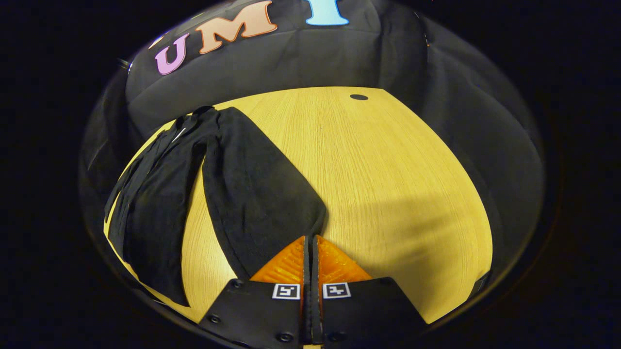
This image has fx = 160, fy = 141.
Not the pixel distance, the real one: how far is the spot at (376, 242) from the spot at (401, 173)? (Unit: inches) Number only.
4.9
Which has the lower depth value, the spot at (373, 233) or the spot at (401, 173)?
spot at (373, 233)
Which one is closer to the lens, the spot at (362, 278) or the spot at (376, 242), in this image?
spot at (362, 278)
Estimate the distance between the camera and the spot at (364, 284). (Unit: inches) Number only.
2.7
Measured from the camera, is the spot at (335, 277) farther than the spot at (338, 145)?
No
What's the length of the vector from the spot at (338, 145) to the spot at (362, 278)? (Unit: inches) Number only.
8.6
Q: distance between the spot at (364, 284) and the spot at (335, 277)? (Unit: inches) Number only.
0.9
